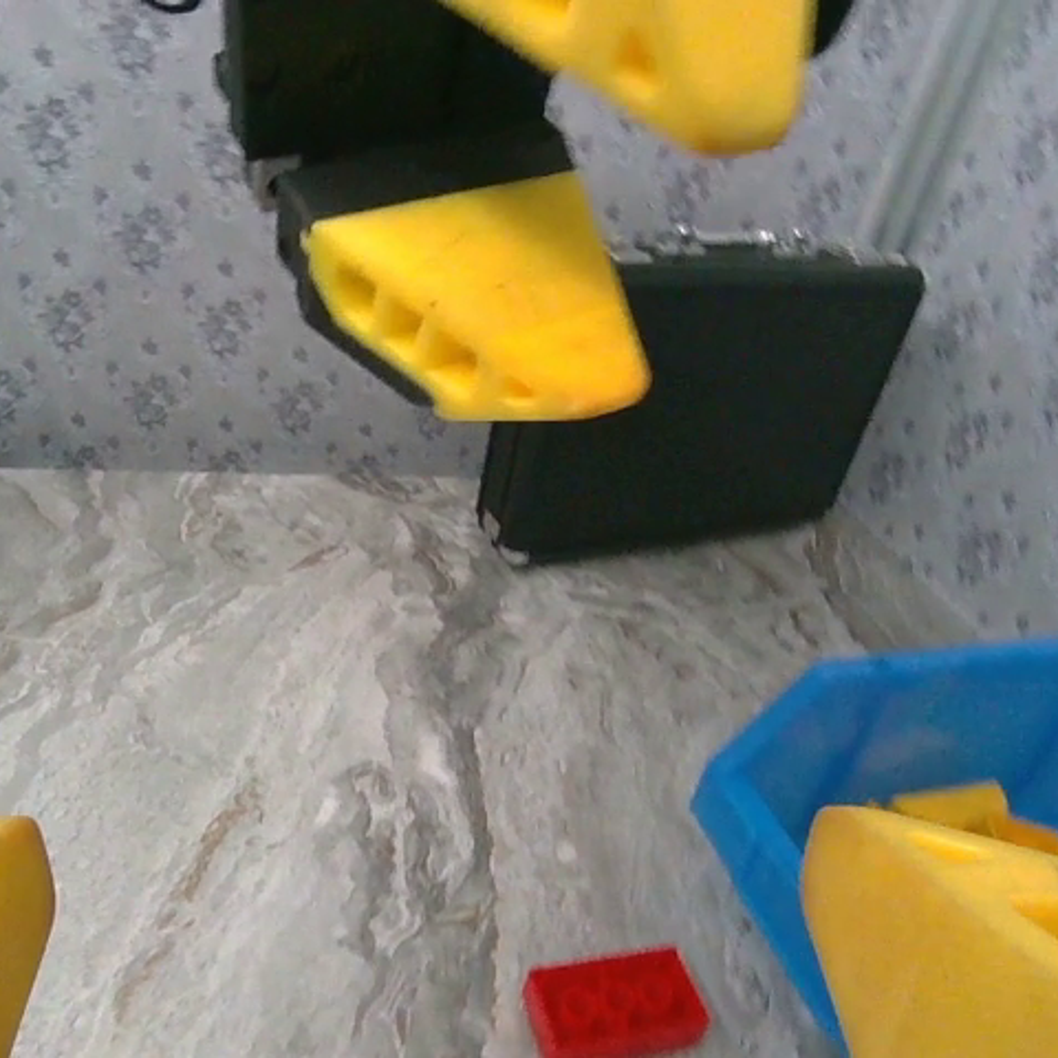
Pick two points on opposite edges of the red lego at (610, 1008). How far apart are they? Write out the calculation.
Actual span ~ 6.7 cm
Edges: (532, 1021), (698, 994)
Span in pixels = sqrt((698 - 532)**2 + (1021 - 994)**2) = 168 px
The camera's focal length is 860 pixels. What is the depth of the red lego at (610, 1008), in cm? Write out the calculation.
Distance from the camera = focal length * actual span / span in pixels = 860 * 6.7 / 168 = 34.3 cm
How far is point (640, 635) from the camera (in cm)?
55.7
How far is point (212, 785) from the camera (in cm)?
41.8
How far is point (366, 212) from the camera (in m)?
0.155
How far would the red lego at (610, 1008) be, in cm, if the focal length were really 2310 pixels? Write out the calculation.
Distance from the camera = focal length * actual span / span in pixels = 2310 * 6.7 / 168 = 92.1 cm
